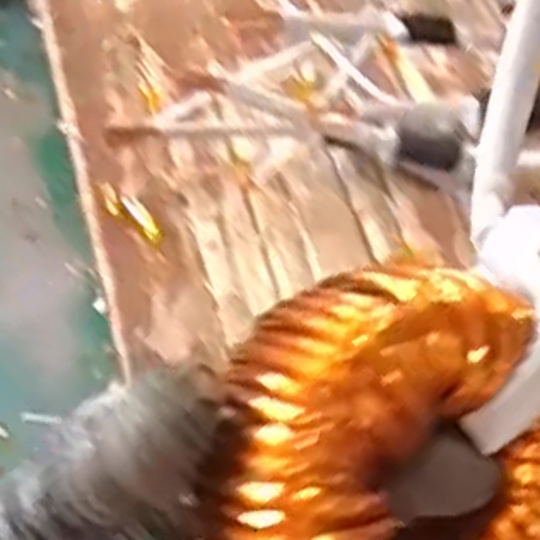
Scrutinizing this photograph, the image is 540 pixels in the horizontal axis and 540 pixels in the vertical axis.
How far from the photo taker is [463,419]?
0.196 meters

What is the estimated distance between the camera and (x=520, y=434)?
7.82 inches

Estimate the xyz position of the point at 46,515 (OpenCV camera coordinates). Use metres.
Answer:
(-0.039, 0.043, 0.193)

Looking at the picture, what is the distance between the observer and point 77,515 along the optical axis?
0.632 ft

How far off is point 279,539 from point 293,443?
0.053ft

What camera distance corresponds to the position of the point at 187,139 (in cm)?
51.4

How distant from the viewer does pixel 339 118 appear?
1.677 feet

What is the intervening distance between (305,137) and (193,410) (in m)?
0.343

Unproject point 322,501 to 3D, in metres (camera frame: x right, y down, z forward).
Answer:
(0.009, 0.039, 0.181)

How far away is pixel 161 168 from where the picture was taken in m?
0.518

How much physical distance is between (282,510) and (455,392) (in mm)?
38

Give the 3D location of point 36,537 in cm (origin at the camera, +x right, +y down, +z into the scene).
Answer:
(-4.1, 4.7, 19.5)

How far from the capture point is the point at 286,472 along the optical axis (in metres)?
0.181

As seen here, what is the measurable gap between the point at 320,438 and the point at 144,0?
0.450m

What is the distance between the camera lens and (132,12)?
58.7cm

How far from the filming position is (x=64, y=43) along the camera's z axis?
0.572 m

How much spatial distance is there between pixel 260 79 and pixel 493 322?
1.271ft
